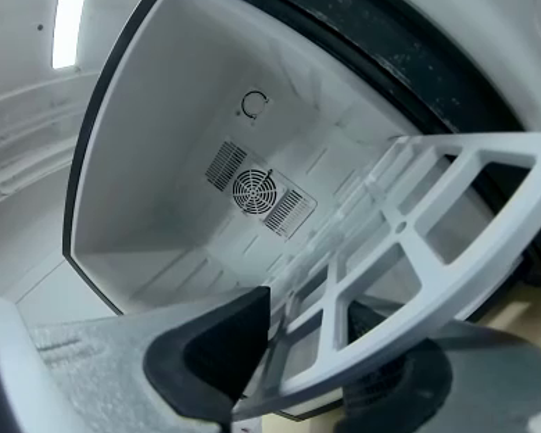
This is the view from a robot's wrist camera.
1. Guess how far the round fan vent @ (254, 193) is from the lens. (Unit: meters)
0.378m
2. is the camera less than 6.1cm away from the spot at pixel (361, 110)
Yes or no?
No
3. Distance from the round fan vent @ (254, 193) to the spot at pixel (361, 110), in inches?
10.4in
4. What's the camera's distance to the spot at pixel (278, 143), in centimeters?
33.7cm
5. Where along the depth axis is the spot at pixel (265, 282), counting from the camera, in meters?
0.444m
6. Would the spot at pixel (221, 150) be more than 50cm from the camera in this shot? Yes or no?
No
